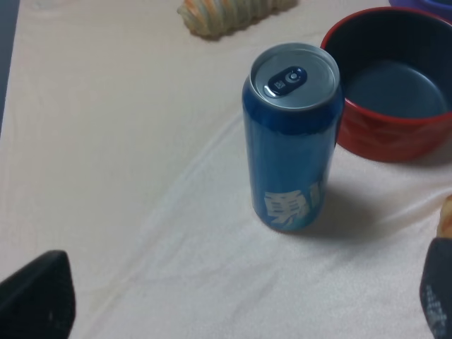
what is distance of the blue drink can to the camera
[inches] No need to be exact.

around 10 in

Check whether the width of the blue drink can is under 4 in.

yes

